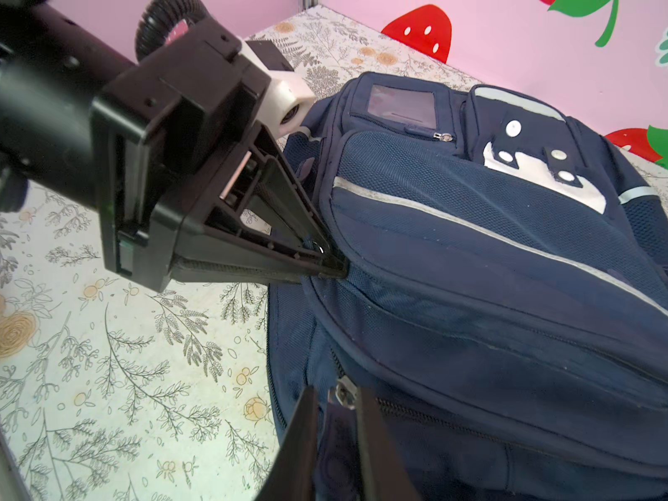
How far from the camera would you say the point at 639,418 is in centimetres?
14.1

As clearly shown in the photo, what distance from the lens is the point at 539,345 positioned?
142 millimetres

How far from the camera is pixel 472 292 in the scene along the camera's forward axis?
0.140 meters

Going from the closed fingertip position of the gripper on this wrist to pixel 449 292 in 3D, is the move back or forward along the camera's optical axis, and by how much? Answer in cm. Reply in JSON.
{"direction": "forward", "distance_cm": 4.0}

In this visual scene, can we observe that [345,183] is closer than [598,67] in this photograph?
Yes

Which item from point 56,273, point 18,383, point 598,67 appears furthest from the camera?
point 598,67

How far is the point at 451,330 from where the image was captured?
144 millimetres

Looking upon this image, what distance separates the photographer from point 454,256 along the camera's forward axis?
15.6cm

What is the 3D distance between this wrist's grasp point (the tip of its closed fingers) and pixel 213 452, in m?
0.185

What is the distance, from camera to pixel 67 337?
0.261 metres

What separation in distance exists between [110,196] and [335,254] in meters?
0.099

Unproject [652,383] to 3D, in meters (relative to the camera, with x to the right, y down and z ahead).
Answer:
(0.161, 0.063, 0.141)

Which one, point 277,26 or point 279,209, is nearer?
point 279,209

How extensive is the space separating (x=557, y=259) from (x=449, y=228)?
69mm

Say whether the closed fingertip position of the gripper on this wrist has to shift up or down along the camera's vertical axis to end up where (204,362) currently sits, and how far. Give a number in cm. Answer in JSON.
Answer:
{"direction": "down", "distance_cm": 4.4}

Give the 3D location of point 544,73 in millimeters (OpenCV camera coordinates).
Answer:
(346, -272, 450)

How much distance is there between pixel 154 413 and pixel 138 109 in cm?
24.7

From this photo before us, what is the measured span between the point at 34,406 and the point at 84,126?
27.5 cm

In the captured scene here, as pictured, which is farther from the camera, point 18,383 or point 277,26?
point 277,26

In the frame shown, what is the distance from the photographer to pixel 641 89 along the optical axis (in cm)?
39.0

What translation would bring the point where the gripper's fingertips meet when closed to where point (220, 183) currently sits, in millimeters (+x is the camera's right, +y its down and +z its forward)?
(-43, -72, 10)

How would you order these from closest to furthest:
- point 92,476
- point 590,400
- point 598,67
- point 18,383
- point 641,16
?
point 590,400 → point 92,476 → point 18,383 → point 641,16 → point 598,67

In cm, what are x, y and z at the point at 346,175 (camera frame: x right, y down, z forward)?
(0.8, -4.6, 18.1)

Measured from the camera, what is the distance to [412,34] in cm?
55.0

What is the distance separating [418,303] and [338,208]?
0.066 meters

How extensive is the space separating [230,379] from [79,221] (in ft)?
0.828

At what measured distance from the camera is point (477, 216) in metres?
0.188
